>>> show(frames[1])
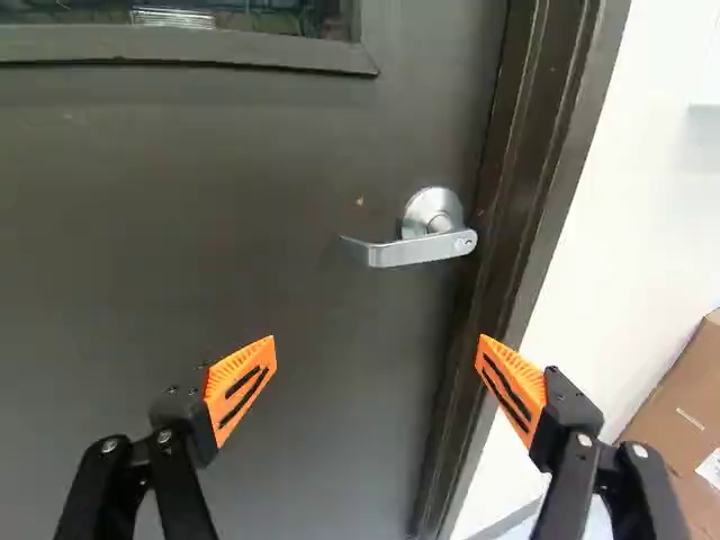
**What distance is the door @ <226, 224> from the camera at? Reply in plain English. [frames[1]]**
Roughly 10.1 in.

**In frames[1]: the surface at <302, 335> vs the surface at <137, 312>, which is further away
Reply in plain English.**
The farther one is the surface at <302, 335>.

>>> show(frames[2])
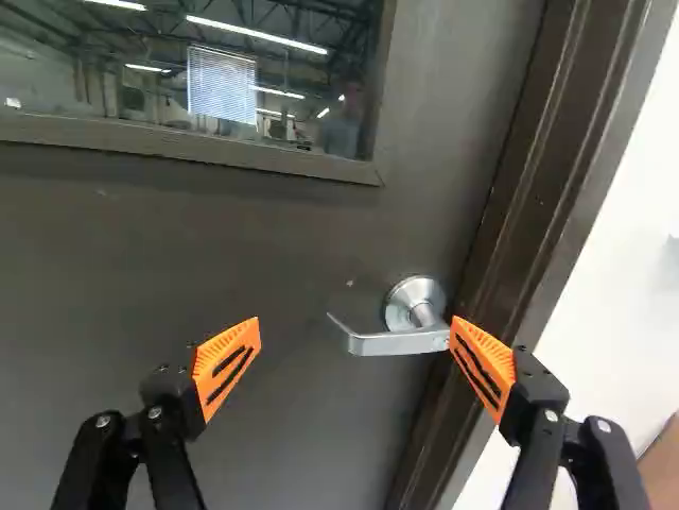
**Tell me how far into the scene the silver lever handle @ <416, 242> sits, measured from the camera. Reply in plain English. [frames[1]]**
Roughly 10.2 in from the viewpoint.

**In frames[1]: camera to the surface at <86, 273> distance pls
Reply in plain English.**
About 9.3 in.

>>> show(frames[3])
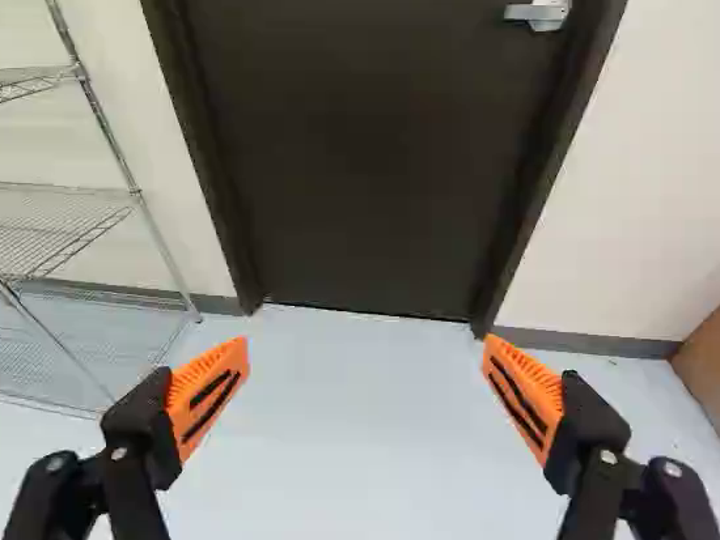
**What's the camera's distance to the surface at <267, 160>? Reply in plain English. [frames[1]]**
It's roughly 9.7 in from the lens.

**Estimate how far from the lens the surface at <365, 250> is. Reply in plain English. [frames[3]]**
Somewhere near 43.1 in.

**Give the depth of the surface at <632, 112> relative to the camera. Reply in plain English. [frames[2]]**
Looks like 7.9 in.

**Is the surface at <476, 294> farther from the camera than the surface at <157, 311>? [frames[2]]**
yes

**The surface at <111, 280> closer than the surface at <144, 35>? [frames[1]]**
no

